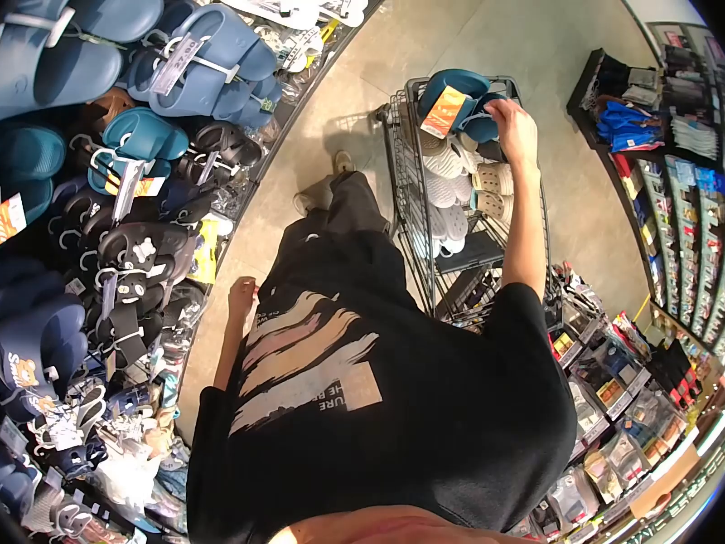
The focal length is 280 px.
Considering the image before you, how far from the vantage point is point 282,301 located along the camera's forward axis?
1.334ft

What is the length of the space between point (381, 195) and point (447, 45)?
1.015 m

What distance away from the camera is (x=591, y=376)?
0.743 m

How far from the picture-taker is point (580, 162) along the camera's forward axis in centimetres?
150.3

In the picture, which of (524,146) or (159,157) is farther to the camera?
(159,157)

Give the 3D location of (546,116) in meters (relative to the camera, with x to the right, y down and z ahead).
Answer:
(1.217, -1.003, 1.312)

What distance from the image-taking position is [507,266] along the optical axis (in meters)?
0.421

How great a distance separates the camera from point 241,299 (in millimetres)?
636

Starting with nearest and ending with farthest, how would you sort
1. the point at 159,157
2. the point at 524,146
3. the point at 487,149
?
1. the point at 524,146
2. the point at 159,157
3. the point at 487,149

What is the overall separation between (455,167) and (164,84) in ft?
2.620

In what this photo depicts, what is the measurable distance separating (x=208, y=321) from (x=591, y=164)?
3.002 m

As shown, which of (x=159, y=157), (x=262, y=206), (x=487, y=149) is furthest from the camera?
(x=262, y=206)

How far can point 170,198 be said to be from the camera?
2.449 ft

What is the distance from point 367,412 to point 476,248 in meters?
0.863

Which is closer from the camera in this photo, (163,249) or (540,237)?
(540,237)

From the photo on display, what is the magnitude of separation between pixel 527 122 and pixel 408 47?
1.204 metres

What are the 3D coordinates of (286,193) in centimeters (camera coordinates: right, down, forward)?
(-40.3, -41.6, 139.8)

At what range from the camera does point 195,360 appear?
5.704 ft

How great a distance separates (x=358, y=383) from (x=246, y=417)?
12.3 centimetres

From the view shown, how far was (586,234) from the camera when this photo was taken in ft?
5.631

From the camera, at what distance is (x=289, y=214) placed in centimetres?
141.7

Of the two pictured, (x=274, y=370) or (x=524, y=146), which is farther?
(x=524, y=146)

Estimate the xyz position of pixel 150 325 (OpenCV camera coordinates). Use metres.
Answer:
(-0.649, 0.171, 0.662)
